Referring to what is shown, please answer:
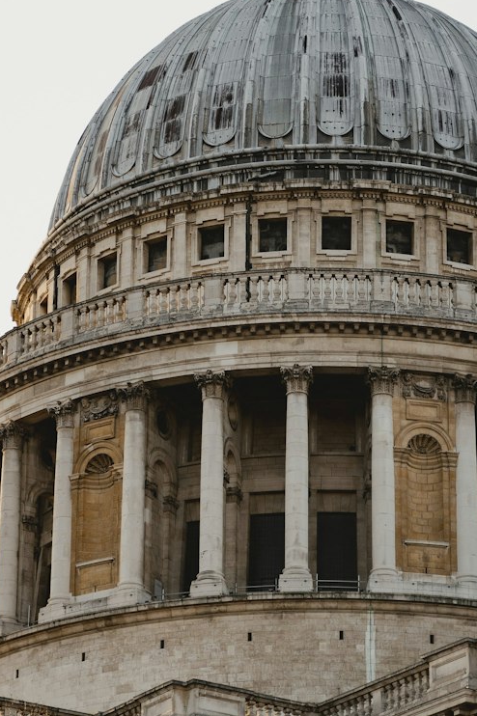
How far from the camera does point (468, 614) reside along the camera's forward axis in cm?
5660

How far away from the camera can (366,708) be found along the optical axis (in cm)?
4895

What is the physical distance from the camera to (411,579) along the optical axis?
5749 centimetres

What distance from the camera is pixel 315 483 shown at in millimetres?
60343

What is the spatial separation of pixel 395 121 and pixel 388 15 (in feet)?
15.7

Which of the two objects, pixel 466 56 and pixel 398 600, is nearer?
pixel 398 600

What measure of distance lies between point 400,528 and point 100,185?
16999mm

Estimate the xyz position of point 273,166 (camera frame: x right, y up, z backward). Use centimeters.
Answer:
(102, 558, -6503)

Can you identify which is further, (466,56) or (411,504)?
(466,56)

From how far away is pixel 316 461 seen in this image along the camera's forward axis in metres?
60.7

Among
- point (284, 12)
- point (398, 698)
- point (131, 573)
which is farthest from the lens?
point (284, 12)

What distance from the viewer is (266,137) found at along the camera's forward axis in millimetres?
66196

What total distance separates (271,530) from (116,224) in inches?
472

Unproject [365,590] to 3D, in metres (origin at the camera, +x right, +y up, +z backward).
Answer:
(3.23, -5.89, -57.04)

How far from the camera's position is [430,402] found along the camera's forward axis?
196 ft

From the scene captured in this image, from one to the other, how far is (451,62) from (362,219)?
7755mm

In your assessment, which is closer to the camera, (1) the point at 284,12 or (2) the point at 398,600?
(2) the point at 398,600

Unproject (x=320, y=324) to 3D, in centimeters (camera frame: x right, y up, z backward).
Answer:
(217, 89, -5956)

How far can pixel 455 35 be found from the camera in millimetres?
70727

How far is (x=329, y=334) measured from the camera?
5969 cm

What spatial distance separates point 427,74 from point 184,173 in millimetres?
8107

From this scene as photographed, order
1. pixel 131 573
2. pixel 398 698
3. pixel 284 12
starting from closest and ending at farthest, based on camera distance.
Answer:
pixel 398 698 → pixel 131 573 → pixel 284 12

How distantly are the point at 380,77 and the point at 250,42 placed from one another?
444cm
